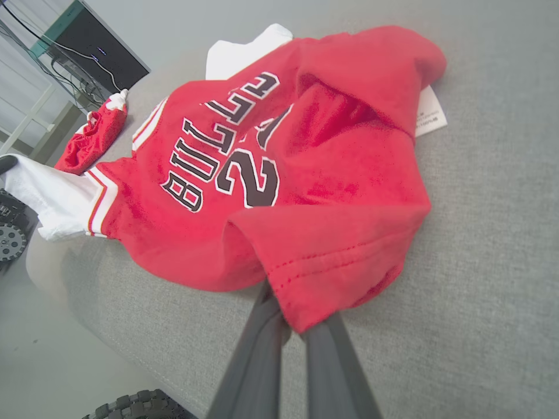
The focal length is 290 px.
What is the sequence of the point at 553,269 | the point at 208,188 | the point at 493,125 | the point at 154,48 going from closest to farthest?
the point at 553,269, the point at 493,125, the point at 208,188, the point at 154,48

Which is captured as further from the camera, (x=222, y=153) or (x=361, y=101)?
(x=222, y=153)

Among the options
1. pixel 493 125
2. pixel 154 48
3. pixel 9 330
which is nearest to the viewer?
pixel 493 125

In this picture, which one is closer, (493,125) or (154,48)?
(493,125)

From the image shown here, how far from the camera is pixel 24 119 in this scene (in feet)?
6.45

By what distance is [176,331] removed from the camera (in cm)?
22.2

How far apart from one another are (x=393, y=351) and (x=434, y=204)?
8.2 cm

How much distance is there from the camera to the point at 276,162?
0.20 meters

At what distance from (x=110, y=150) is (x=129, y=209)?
24.1cm

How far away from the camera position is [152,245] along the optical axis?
24.4 cm

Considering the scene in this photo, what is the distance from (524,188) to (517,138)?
0.03m

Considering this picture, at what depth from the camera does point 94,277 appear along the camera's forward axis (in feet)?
1.07

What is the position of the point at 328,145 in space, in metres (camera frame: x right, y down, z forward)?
(0.031, -0.040, 0.184)

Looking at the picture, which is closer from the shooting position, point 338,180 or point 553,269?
point 553,269

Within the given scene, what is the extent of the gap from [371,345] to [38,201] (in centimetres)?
31.3

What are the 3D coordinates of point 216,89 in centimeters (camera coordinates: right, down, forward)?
(-6.0, -11.6, 28.8)

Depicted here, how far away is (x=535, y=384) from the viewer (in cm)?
10.2

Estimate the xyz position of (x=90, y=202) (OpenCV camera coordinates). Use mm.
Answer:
(-178, -6, 275)

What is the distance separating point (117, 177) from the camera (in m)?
0.31

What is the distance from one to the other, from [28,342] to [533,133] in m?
1.53

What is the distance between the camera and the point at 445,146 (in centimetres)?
16.8

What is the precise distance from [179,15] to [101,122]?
523mm

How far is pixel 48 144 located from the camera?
2007mm
